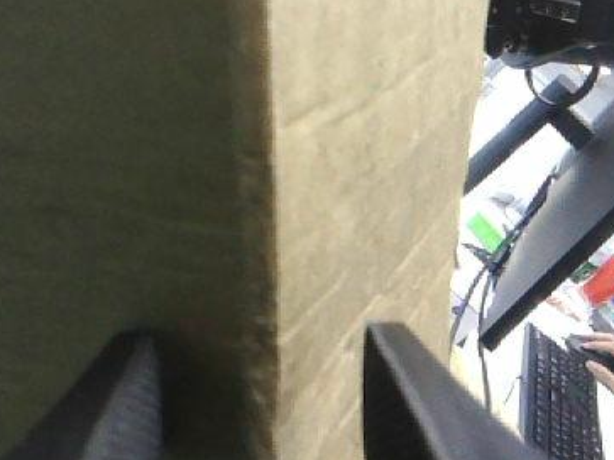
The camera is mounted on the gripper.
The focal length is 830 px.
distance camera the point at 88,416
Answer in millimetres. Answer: It's roughly 91mm from the lens.
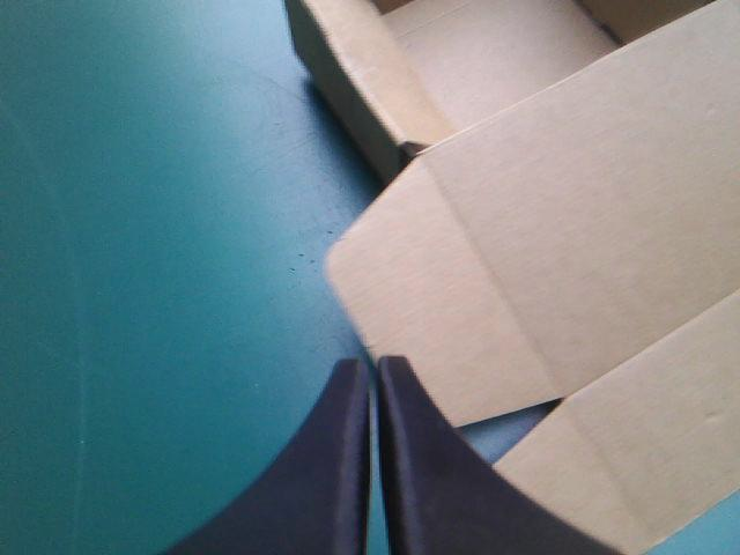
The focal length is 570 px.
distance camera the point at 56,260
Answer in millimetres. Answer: It's roughly 454mm from the lens.
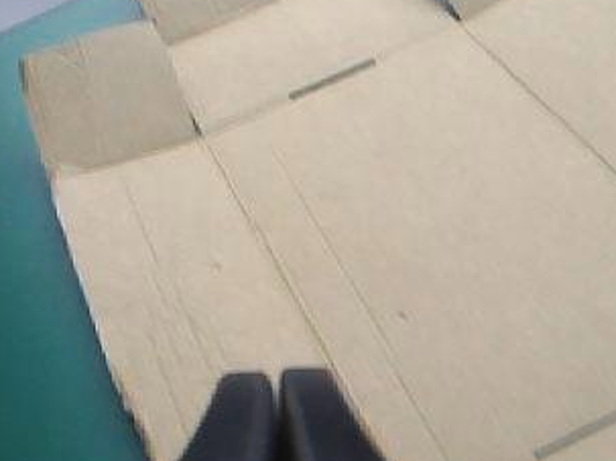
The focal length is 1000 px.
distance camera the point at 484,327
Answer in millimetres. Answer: It's roughly 487mm from the lens.
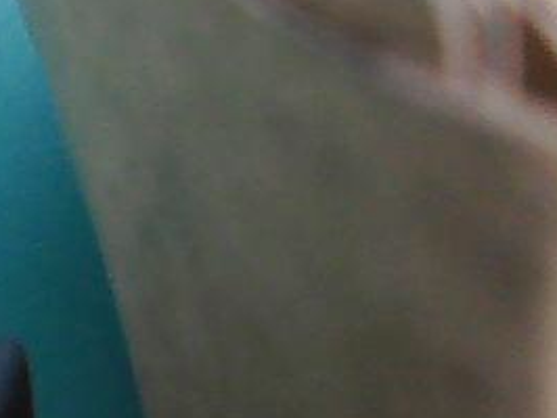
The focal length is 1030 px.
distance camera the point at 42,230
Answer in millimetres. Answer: It's roughly 187mm from the lens.
